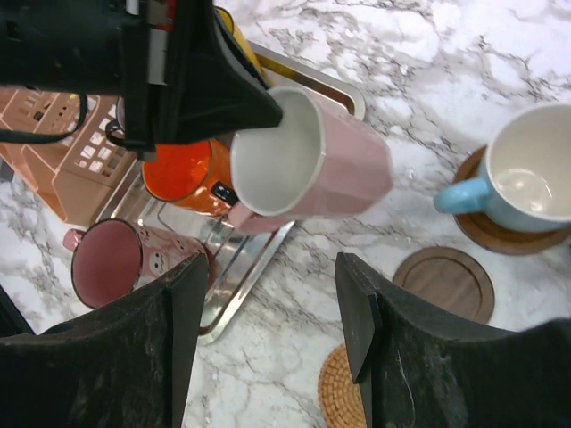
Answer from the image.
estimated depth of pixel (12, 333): 50.5cm
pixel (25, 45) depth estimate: 13.5cm
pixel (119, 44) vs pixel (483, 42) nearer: Pixel (119, 44)
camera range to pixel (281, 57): 44.1cm
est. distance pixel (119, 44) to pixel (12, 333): 54.5cm
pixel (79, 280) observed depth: 33.4cm
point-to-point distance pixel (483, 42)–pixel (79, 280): 47.8cm
